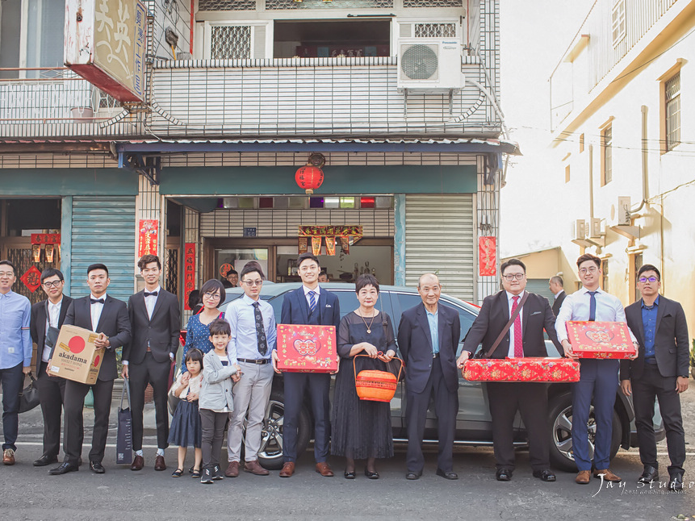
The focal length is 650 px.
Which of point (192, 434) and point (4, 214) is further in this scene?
point (4, 214)

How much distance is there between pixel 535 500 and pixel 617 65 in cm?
1504

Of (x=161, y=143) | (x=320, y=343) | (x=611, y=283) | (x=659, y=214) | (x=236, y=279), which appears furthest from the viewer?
(x=611, y=283)

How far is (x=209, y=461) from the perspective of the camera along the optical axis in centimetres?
555

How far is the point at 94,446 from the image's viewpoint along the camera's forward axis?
5.76 meters

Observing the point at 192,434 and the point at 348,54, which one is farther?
the point at 348,54

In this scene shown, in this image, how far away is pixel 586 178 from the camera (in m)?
20.8

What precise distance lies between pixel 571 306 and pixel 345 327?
2.01 meters

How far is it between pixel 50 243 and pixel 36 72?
9.81 feet

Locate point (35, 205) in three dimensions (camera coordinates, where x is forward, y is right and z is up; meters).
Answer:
(11.88, -5.71, 1.01)

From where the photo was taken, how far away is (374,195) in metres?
10.3

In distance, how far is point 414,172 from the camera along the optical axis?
33.5 feet

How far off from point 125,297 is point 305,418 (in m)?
5.59

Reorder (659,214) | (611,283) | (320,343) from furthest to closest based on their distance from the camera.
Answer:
(611,283)
(659,214)
(320,343)

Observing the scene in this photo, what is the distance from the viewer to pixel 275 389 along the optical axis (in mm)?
6137

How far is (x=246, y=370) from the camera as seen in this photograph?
18.8ft

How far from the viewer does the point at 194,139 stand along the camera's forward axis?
397 inches

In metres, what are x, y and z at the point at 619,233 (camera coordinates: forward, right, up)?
(17.31, 7.15, 0.71)

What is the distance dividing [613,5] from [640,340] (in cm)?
1594

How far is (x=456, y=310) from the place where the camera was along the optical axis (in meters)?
5.84

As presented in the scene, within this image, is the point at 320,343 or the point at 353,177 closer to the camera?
the point at 320,343

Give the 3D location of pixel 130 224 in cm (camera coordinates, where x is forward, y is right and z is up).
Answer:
(1046, -350, 58)

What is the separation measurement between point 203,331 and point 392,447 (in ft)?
6.40
